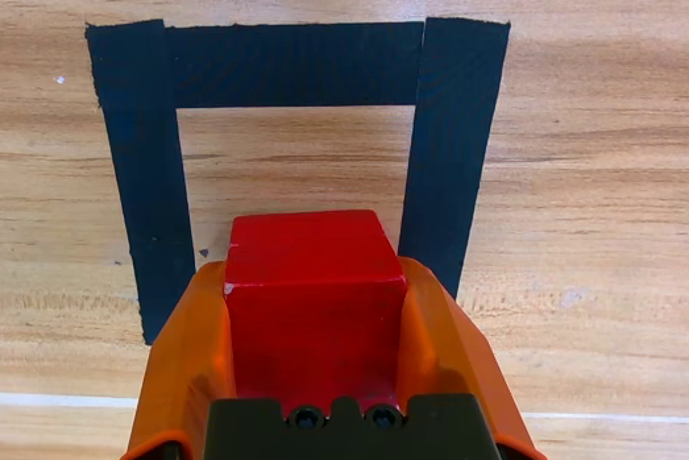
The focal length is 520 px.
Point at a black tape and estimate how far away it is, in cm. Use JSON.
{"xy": [461, 57], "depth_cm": 12.6}
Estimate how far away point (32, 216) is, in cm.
15.7
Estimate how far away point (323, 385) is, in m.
0.13
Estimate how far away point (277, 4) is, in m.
0.12
